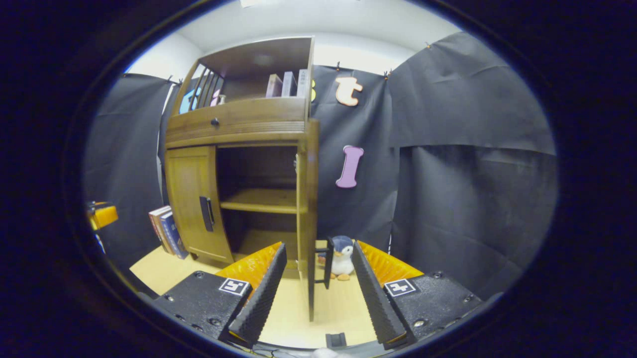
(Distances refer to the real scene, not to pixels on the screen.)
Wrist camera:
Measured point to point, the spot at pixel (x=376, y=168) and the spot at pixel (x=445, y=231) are 50.0 cm apart.
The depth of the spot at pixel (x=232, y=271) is 8.2 cm.
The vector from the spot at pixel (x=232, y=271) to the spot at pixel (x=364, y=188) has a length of 77.9 cm.
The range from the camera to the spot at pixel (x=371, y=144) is 77.2 cm.
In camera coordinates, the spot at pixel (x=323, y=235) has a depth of 82.3 cm.
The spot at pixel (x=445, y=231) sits 47.7 cm from the camera.
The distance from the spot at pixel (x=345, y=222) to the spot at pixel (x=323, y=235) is 14.4 cm.
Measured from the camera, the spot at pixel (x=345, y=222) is 82.3 cm away.
